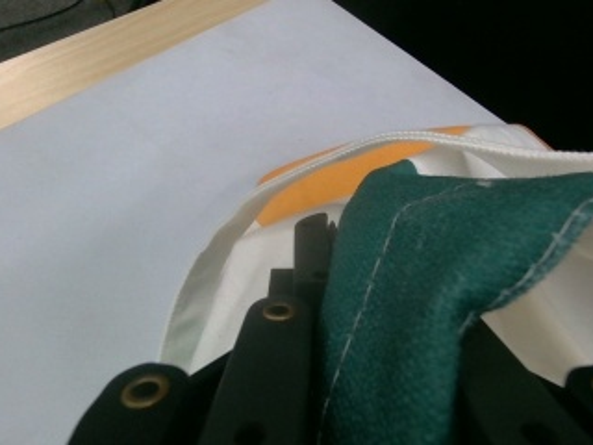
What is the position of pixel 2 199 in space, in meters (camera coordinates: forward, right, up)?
(0.243, -0.177, 0.014)

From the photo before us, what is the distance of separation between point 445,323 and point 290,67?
1.107 ft

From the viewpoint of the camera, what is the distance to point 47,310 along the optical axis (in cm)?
22.0

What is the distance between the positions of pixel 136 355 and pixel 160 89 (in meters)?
0.199

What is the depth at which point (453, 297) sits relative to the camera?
0.063 m

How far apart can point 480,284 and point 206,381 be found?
4.7 centimetres

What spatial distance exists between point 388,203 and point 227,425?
54 millimetres

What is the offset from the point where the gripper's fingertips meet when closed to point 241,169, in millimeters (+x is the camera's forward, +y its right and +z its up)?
(182, -51, 46)

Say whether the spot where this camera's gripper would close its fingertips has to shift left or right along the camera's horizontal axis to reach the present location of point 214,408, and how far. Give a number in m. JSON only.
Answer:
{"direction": "left", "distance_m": 0.022}

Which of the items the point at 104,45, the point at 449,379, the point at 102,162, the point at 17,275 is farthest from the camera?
the point at 104,45

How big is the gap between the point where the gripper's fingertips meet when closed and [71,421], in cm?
17.5

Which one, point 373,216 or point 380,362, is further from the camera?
point 373,216

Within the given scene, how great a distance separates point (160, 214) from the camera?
263 mm

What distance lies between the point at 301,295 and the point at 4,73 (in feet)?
1.119

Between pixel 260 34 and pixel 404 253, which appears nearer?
pixel 404 253

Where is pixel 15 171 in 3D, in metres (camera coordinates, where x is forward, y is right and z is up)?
(0.254, -0.177, 0.032)

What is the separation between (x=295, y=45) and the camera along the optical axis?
0.377 metres

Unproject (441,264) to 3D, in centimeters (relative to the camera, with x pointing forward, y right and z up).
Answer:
(6.6, 2.4, -0.7)

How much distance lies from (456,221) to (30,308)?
0.762 feet

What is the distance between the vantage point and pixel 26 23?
138.7 centimetres

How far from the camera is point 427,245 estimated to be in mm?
71

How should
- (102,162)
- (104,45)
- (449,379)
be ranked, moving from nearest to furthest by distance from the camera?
(449,379) < (102,162) < (104,45)

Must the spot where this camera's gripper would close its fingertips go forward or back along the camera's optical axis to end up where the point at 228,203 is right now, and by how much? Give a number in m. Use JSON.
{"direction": "forward", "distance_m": 0.166}

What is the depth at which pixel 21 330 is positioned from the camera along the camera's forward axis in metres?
0.212

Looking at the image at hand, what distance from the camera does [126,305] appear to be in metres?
0.231

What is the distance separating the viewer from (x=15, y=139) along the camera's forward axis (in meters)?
0.264

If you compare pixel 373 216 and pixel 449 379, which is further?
pixel 373 216
